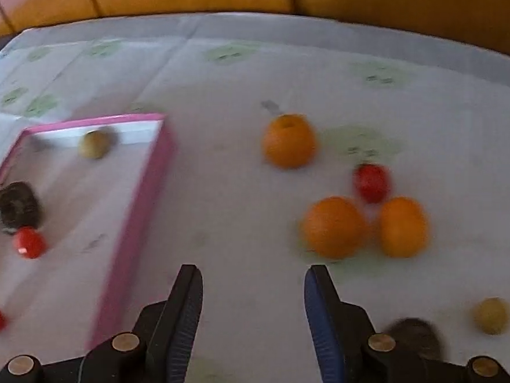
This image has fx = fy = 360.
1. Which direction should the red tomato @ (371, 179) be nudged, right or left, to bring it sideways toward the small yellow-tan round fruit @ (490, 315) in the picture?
right
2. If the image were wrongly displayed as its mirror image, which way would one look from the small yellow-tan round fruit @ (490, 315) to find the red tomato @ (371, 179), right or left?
right
